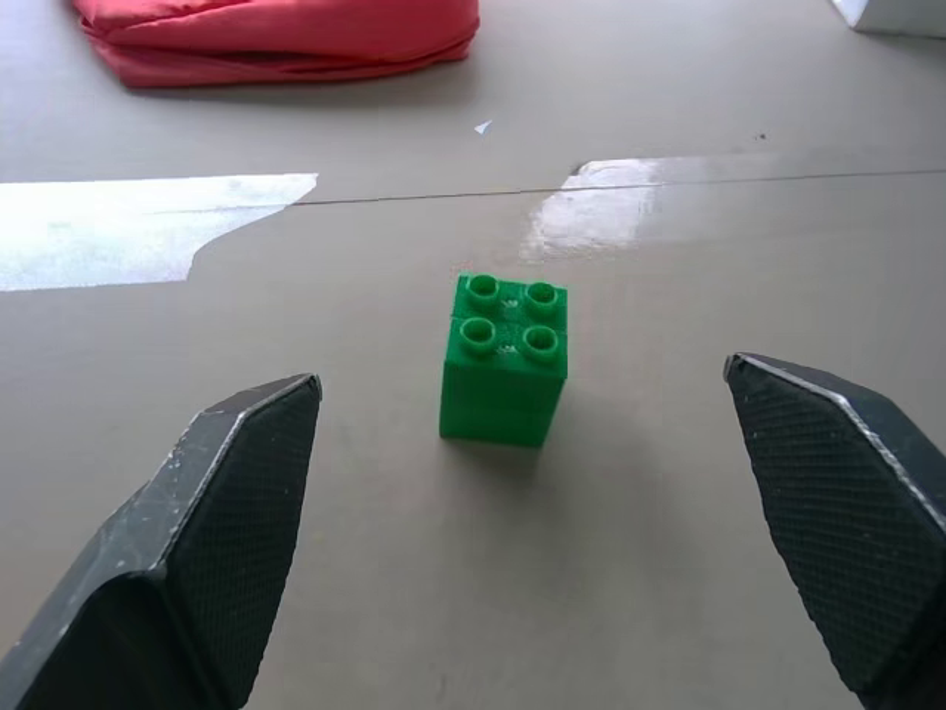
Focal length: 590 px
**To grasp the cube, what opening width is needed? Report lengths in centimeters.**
approximately 2.9 cm

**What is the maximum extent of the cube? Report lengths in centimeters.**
approximately 4.4 cm

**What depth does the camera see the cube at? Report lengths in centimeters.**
approximately 13.9 cm

